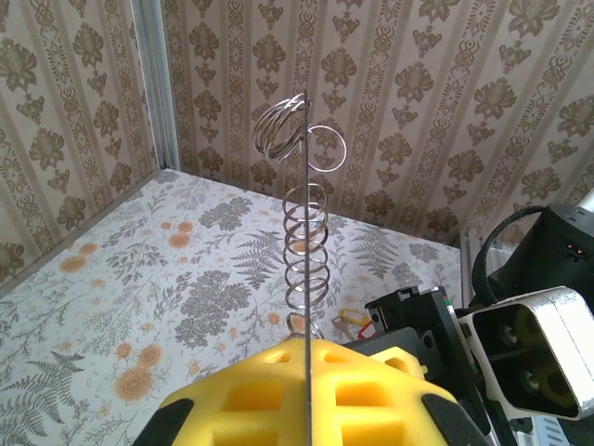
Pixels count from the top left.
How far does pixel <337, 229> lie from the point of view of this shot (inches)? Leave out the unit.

30.3

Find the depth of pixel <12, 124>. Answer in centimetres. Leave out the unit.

54.6

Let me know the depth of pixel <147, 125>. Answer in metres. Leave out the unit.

0.840

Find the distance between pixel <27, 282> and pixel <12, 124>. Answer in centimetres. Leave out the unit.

25.0

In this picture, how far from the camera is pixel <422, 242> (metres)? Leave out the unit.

0.764

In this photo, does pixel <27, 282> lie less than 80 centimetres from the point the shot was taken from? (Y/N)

Y

